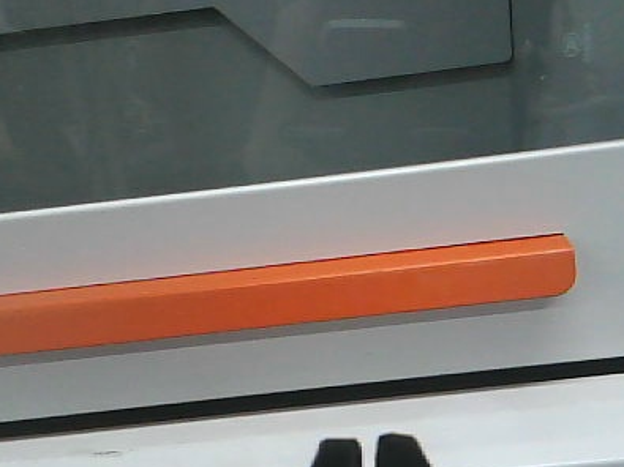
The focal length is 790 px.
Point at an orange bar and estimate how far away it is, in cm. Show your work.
Pixel: (522, 268)
Endpoints: (213, 273), (220, 331)
Apparent span = √((220 - 213)² + (331 - 273)²) = 58 px
True span ≈ 2.7 cm
Depth = focal length × true span / apparent span = 790 × 2.7 / 58 = 36.8 cm
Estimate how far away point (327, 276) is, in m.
0.350
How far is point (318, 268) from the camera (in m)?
0.360
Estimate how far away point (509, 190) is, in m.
0.354
